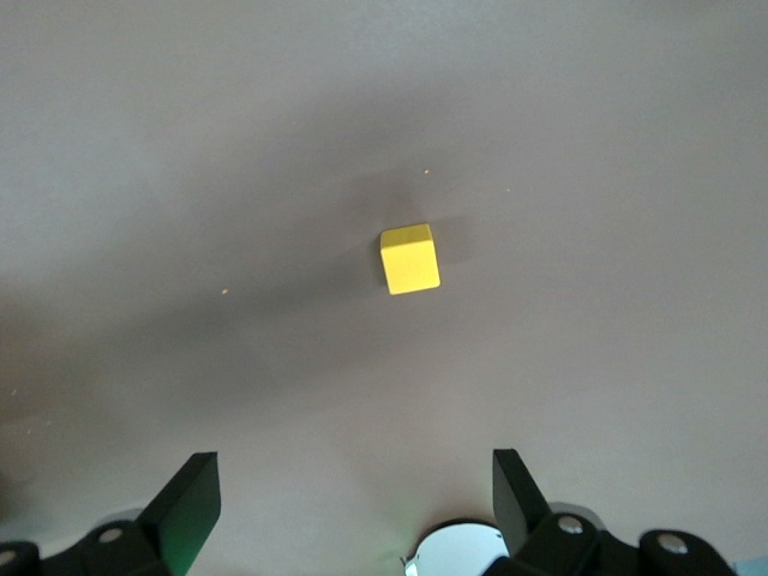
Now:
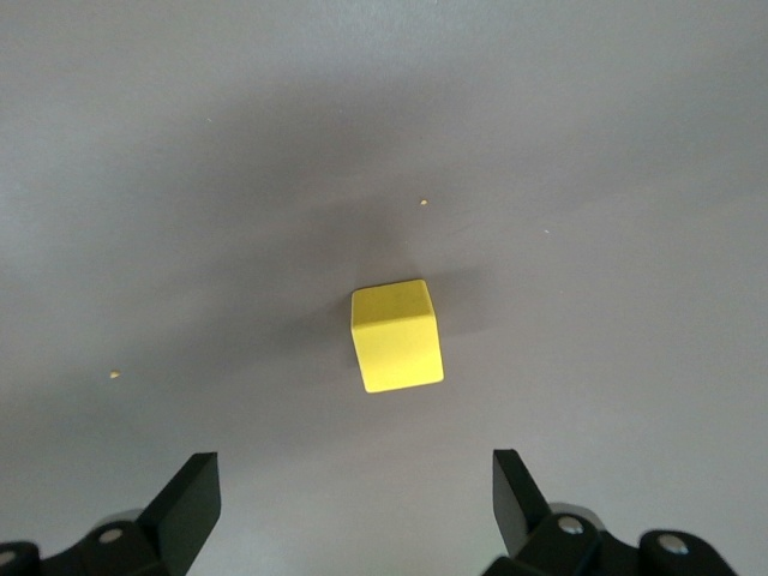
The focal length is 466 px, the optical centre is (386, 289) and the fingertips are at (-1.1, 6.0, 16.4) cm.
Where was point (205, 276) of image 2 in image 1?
[284, 225]
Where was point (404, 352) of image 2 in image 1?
[414, 265]
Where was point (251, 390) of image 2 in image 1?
[313, 302]
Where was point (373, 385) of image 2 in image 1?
[395, 289]
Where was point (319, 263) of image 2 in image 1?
[359, 213]
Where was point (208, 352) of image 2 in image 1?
[285, 275]
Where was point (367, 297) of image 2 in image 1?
[390, 234]
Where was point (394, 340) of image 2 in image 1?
[407, 257]
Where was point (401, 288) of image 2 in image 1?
[413, 228]
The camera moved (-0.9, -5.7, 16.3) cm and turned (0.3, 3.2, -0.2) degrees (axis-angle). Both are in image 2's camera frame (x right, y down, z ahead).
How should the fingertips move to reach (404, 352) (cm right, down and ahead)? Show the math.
Same point in image 1: (414, 265)
Lens distortion: small
Corrected for the turn = (414, 265) rotated by (-0.3, -3.2, 0.2) degrees = (388, 268)
Disparity in y = 268 - 352 = -84 px
Pixels from centre = 268 - 289 = -21 px
Depth = (focal length · move down - pixels from centre · move ahead) / disparity = (466 · (-5.7) - (-21) · 16.3) / (-84) = (-2656.2 - (-342.3)) / (-84) = -2313.9 / (-84) = 27.5 cm
Right of the camera = (x - centre x) · depth / focal length = (404 - 386) · 27.5 / 466 = 1.1 cm
Down from the camera = (y - centre y) · depth / focal length = (352 - 289) · 27.5 / 466 = 3.7 cm
From the fingertips = (right, down, depth) - fingertips = (1.1, 3.7, 27.5) - (-1.1, 6.0, 16.4) = (2.2, -2.3, 11.1) cm
Between the fingers? no
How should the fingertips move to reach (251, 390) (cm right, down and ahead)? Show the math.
Same point in image 1: (313, 302)
Lens distortion: small
Corrected for the turn = (313, 302) rotated by (-0.3, -3.2, 0.2) degrees = (286, 304)
Disparity in y = 304 - 390 = -86 px
Pixels from centre = 304 - 289 = 15 px
Depth = (focal length · move down - pixels from centre · move ahead) / disparity = (466 · (-5.7) - 15 · 16.3) / (-86) = (-2656.2 - 244.5) / (-86) = -2900.7 / (-86) = 33.7 cm
Right of the camera = (x - centre x) · depth / focal length = (251 - 386) · 33.7 / 466 = -9.8 cm
Down from the camera = (y - centre y) · depth / focal length = (390 - 289) · 33.7 / 466 = 7.3 cm
From the fingertips = (right, down, depth) - fingertips = (-9.8, 7.3, 33.7) - (-1.1, 6.0, 16.4) = (-8.7, 1.3, 17.3) cm
Between the fingers? no
